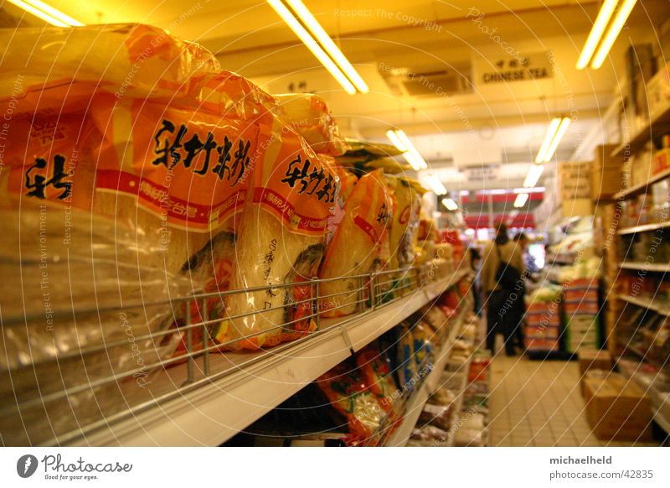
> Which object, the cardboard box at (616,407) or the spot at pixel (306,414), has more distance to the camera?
the cardboard box at (616,407)
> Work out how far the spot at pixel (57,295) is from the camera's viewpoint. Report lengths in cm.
about 97.4 centimeters
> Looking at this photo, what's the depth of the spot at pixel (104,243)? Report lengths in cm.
about 103.9 centimeters
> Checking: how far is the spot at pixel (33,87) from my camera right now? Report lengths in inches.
about 43.9 inches
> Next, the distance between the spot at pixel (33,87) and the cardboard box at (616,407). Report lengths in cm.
about 323.7 centimeters
